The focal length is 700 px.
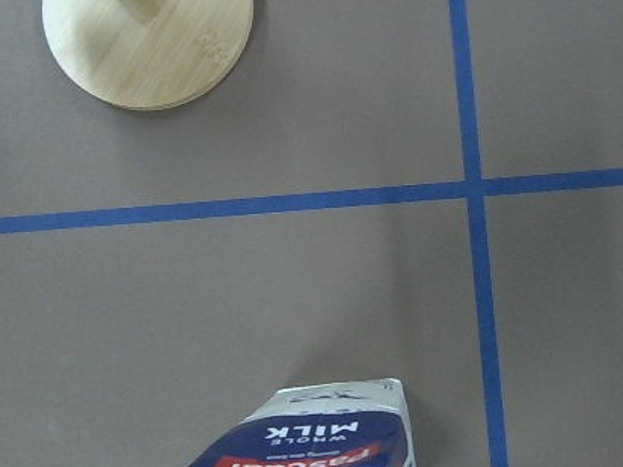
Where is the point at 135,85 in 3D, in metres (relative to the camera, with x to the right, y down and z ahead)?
(-0.106, -0.089, 0.432)

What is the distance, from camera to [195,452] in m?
0.418

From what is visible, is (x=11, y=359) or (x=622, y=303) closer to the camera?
(x=622, y=303)

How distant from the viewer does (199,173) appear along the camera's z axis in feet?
1.422

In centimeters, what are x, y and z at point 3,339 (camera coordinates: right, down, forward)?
(-18.8, 6.5, 43.8)

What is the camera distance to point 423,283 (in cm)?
41.1

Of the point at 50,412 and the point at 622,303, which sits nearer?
the point at 622,303

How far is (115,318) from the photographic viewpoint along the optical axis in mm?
431

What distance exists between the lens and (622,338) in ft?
1.296

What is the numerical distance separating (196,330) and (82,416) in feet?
0.285

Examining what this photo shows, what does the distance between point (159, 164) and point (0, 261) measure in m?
0.115

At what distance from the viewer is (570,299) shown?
40.1 centimetres

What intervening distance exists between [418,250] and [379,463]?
0.202 metres

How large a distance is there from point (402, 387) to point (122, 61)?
257 millimetres

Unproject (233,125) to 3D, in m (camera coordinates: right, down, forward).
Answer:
(-0.047, -0.066, 0.434)

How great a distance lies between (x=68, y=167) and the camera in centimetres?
44.4

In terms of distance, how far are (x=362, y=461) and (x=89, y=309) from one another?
25.5 cm

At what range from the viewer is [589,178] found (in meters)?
0.406

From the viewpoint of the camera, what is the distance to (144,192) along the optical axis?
43.7 cm

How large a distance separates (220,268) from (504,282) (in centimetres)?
16.9
